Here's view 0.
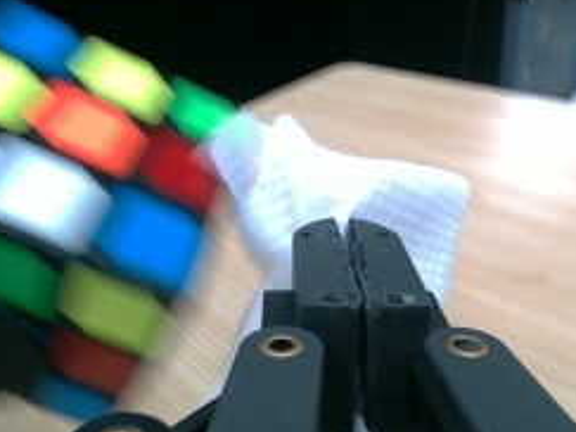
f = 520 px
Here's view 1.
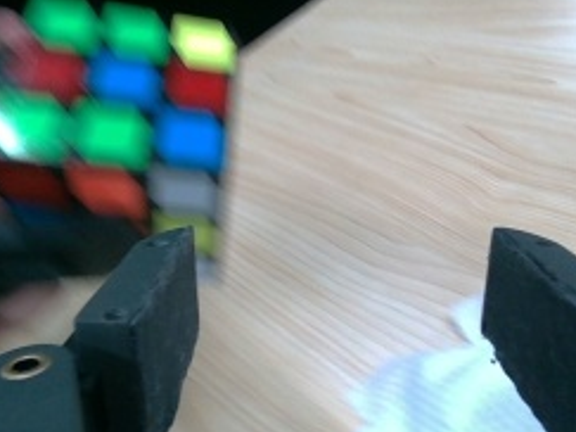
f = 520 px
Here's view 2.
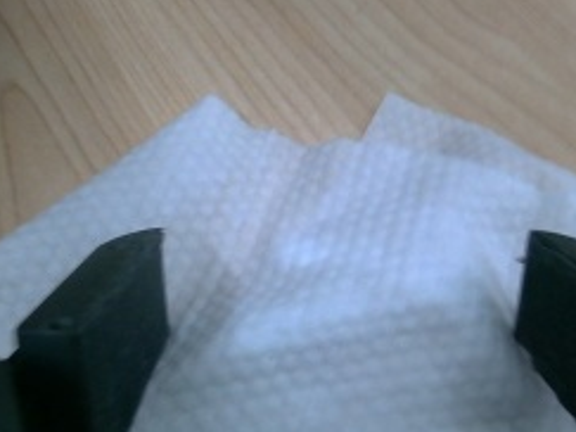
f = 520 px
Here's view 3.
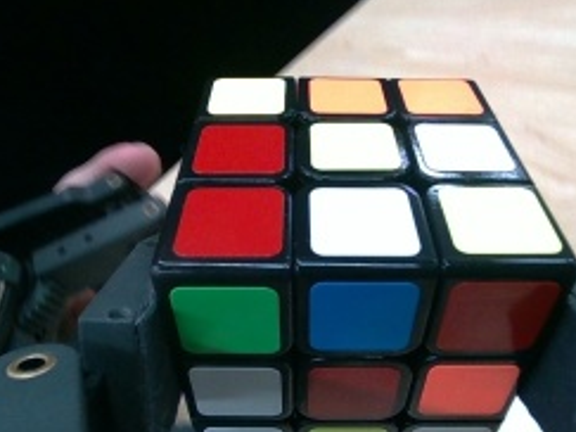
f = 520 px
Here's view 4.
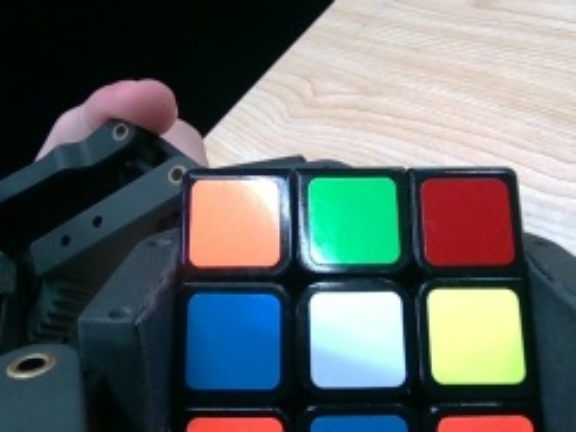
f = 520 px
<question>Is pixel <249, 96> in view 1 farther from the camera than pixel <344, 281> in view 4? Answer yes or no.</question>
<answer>yes</answer>
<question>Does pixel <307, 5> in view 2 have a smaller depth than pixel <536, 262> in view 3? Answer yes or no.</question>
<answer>no</answer>
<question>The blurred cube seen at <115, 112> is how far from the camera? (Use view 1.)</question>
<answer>142 millimeters</answer>
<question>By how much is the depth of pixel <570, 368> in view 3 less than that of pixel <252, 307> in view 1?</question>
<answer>207 millimeters</answer>
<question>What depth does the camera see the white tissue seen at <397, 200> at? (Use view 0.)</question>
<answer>146 millimeters</answer>
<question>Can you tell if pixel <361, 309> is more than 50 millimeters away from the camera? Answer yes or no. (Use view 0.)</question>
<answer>yes</answer>
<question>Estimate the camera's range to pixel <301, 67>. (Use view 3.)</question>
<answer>526 millimeters</answer>
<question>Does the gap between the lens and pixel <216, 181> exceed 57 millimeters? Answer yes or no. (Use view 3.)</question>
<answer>yes</answer>
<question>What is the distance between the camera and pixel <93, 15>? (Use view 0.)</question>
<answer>1026 millimeters</answer>
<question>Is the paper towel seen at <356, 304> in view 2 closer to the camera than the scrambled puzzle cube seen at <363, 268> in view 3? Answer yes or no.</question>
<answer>no</answer>
